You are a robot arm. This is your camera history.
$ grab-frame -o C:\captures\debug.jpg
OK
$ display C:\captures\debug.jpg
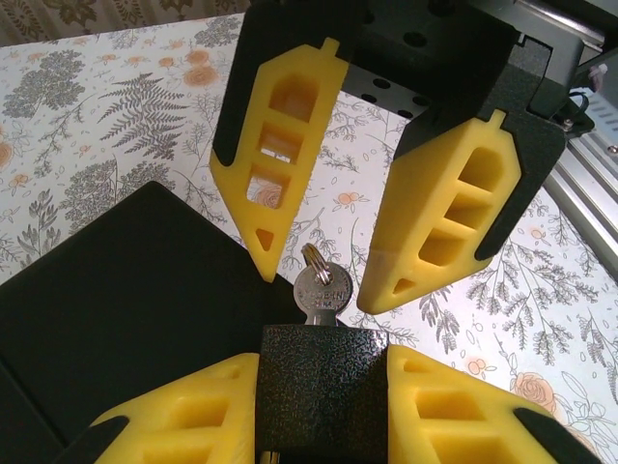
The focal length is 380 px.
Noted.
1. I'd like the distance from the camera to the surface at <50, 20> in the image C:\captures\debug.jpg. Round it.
54 centimeters
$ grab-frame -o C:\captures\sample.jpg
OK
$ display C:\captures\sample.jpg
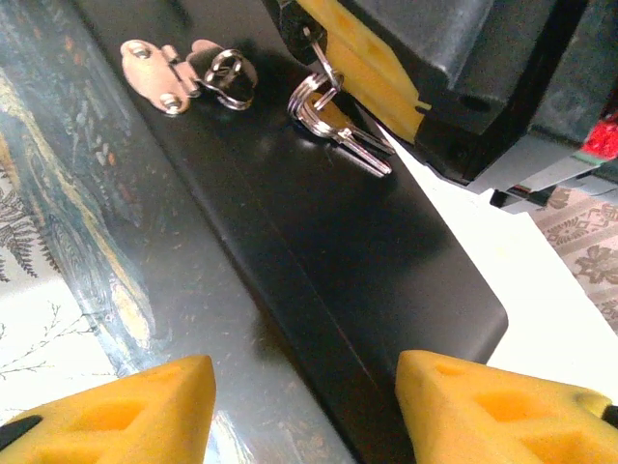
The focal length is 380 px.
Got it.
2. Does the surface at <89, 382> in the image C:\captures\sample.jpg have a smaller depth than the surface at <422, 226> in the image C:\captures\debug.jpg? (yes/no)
No
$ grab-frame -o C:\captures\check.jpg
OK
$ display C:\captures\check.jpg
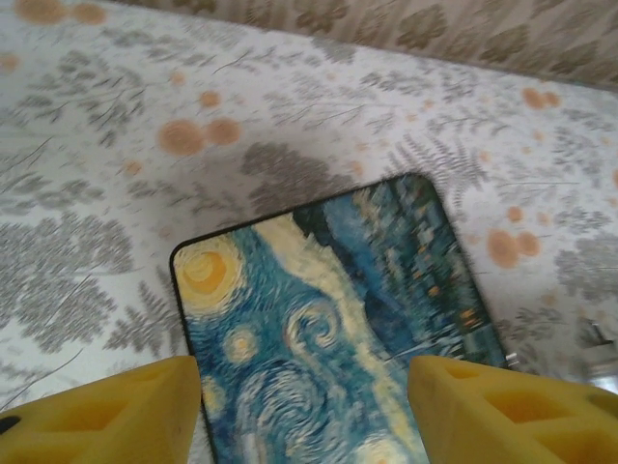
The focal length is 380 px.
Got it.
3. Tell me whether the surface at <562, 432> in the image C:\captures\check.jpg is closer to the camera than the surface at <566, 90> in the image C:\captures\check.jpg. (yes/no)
Yes
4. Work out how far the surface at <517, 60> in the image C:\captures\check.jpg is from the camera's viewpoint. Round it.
56 centimeters
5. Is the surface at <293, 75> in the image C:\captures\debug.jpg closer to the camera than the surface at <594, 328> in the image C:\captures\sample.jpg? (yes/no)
Yes
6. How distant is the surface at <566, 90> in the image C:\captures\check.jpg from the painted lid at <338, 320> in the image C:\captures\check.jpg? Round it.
59 centimeters
